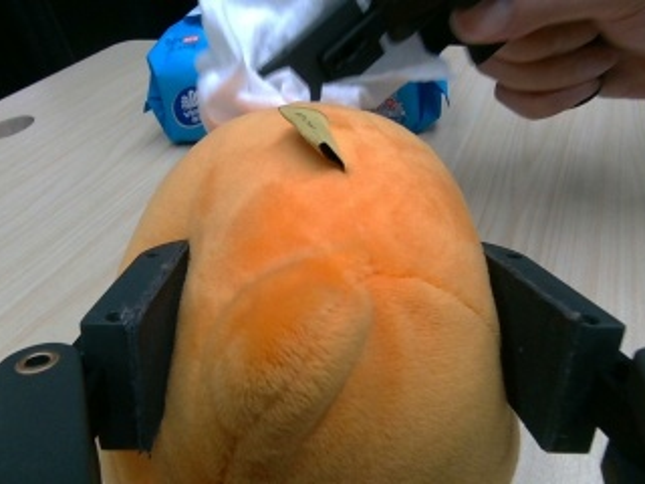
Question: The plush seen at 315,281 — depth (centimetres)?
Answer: 6.8

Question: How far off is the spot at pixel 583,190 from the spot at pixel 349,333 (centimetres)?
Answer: 23.5

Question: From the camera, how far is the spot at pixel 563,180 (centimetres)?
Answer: 25.8

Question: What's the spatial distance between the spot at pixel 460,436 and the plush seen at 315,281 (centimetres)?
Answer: 3.2

